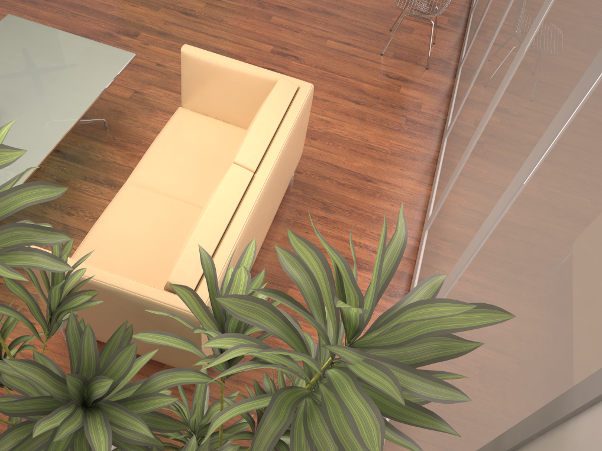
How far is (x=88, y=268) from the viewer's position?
2.26 meters

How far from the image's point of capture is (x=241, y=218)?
2555mm

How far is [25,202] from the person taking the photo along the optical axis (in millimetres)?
1387

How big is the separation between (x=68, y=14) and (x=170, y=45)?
95 centimetres

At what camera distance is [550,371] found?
115 centimetres

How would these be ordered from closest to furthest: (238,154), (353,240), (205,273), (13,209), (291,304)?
(291,304), (13,209), (205,273), (238,154), (353,240)

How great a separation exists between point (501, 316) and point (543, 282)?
1.37ft

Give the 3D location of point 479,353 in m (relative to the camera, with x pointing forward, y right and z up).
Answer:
(1.65, 0.58, -0.41)

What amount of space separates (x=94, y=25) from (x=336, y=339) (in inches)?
176

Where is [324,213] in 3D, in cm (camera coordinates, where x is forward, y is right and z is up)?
(373, 17, 8)

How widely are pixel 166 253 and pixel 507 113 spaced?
1.84 m

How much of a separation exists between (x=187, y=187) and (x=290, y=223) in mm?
798

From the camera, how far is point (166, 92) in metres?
4.30

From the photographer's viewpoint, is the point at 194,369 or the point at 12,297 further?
the point at 12,297

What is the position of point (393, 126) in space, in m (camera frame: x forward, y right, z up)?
(4.45, 0.77, 0.82)

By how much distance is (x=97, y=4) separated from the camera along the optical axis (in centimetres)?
493

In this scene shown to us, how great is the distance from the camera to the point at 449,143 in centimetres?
394

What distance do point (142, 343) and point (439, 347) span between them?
1848 millimetres

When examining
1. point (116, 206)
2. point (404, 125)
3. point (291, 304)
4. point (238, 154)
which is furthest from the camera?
point (404, 125)

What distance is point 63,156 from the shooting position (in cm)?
371

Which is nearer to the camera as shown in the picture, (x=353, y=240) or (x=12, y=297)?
(x=12, y=297)

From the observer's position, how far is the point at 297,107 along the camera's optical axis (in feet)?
10.3
